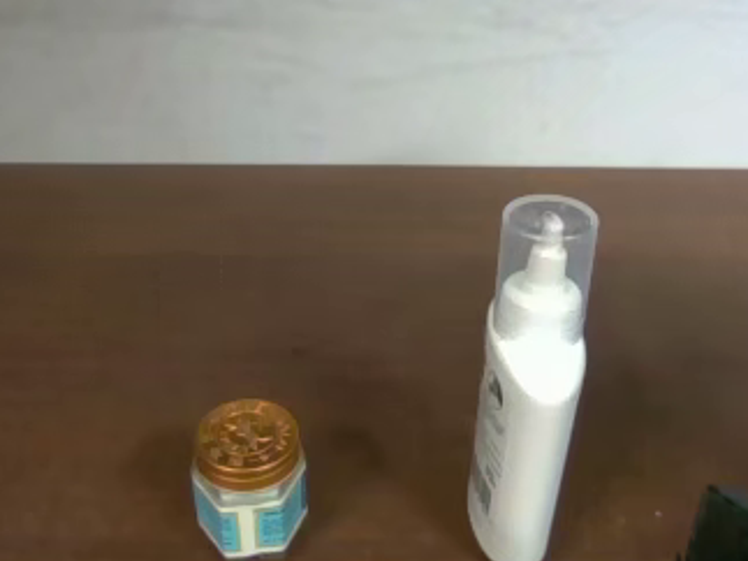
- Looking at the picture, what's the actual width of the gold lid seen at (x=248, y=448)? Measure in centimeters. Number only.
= 3.8
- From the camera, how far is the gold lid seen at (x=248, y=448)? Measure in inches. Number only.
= 10.8
